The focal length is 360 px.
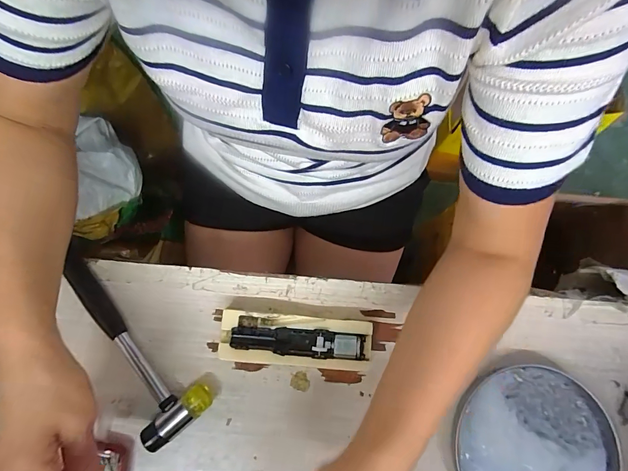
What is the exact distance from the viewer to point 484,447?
1.050 ft

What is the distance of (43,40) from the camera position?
0.239 m

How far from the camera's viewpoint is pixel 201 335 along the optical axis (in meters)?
0.350

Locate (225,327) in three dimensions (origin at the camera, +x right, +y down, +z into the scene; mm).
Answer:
(-81, 84, 333)

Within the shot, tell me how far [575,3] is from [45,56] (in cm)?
31.3

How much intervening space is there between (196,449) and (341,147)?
293mm

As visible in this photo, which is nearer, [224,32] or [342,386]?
[224,32]

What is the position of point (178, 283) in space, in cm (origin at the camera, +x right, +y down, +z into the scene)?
(-13.4, 4.8, 36.0)

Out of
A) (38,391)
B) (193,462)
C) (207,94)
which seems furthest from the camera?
(193,462)

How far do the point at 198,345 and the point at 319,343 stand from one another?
0.116 meters

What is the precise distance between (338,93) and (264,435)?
30.3cm

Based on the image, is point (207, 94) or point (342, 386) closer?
point (207, 94)

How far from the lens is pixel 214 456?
0.326 metres

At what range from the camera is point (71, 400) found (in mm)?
232

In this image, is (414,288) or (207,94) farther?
(414,288)

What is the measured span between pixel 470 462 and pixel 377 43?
34.2cm

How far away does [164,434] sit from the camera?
1.023 feet

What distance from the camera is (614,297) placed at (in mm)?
375

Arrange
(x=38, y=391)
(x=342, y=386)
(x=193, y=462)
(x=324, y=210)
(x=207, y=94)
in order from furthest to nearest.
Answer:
(x=324, y=210)
(x=342, y=386)
(x=193, y=462)
(x=207, y=94)
(x=38, y=391)

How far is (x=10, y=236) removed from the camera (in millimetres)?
263

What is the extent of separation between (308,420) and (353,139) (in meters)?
0.266

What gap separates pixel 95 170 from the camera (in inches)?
15.90

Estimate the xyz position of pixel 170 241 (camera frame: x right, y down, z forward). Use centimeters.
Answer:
(-31.3, 1.2, 79.4)
